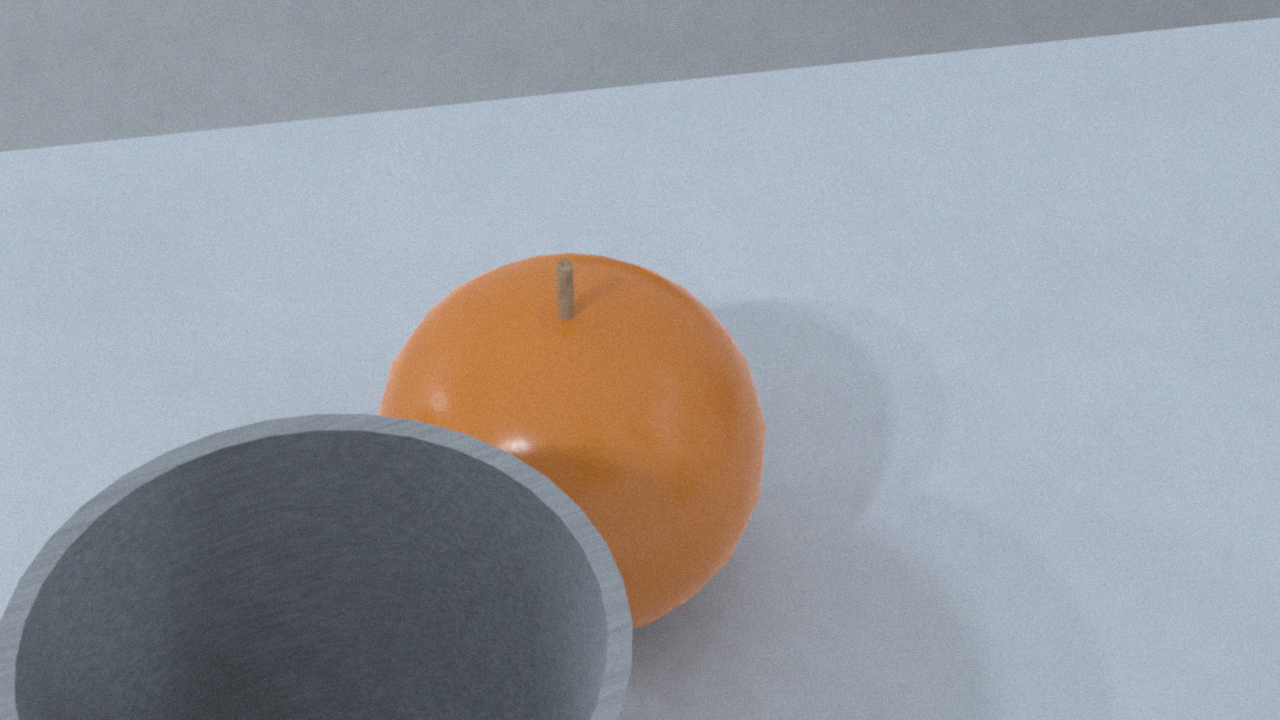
**What margin of depth does pixel <221, 92> have over pixel <505, 208>? Tell me briefly.**
101.9 centimeters farther.

**What margin of depth does pixel <781, 565> have over pixel <263, 571>? Tell me briefly.**
8.3 centimeters farther.

**What is the depth value of pixel <573, 657>? Answer in a sentence.**
I'd estimate 31.9 centimeters.

